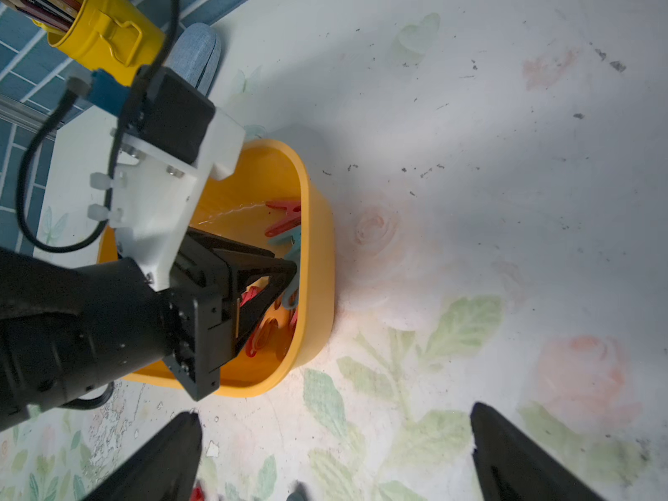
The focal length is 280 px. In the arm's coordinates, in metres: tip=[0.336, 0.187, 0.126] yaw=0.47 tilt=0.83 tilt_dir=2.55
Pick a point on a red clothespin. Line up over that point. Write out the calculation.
Red clothespin: pixel (292, 206)
Going straight down, the gripper lands at: (407, 376)
Offset right in the picture ≈ -0.095 m
Offset up in the picture ≈ 0.131 m
Picture right, in the arm's axes = (cos(yaw), sin(yaw)) = (cos(0.47), sin(0.47)) = (0.892, 0.453)
Picture up, in the arm's axes = (-sin(yaw), cos(yaw)) = (-0.453, 0.892)
Move = offset right * picture right + offset up * picture up = -0.095 * (0.892, 0.453) + 0.131 * (-0.453, 0.892) = (-0.144, 0.074) m
Target = tip + move = (0.336, 0.187) + (-0.144, 0.074) = (0.192, 0.261) m
Distance to move = sqrt((-0.144)^2 + 0.074^2) = 0.162 m
Lined up before moving (within 0.02 m)? 0.162 >= 0.02, so no
